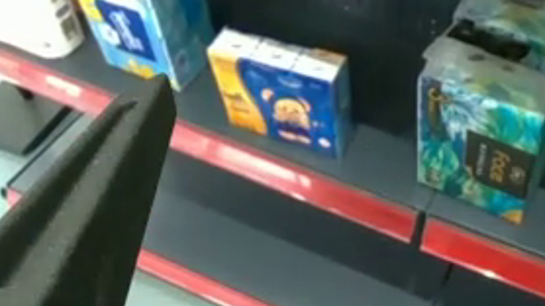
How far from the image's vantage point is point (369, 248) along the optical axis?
108.8 centimetres

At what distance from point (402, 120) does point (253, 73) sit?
208 mm

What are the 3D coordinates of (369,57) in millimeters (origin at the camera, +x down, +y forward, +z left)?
(-131, 879, -135)

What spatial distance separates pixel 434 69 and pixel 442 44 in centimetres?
2.8

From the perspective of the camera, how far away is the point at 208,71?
35.26 inches

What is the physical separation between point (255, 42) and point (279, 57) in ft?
0.134

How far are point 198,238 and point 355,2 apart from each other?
0.496 m

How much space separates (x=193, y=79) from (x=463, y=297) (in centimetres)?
54.3

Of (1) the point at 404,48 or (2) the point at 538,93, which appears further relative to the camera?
(1) the point at 404,48

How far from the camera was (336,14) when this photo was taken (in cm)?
93.9

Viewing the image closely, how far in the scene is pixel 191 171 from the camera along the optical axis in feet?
4.046

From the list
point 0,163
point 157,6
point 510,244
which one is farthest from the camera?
point 0,163

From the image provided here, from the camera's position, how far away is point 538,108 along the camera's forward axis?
56.2cm

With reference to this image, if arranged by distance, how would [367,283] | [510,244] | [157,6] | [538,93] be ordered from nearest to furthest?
[538,93] < [510,244] < [157,6] < [367,283]

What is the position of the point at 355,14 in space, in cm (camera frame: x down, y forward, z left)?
(-20.3, 93.2, -12.3)

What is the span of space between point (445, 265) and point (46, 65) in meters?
0.684

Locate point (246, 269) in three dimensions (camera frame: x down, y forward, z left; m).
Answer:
(0.195, 1.100, 0.040)

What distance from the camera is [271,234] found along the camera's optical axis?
1.132m

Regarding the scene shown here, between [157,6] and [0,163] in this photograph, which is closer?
[157,6]

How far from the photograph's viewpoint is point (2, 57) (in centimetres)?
99.6

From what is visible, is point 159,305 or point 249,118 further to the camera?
point 159,305

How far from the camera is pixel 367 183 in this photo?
755mm

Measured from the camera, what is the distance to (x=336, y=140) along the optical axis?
29.73 inches
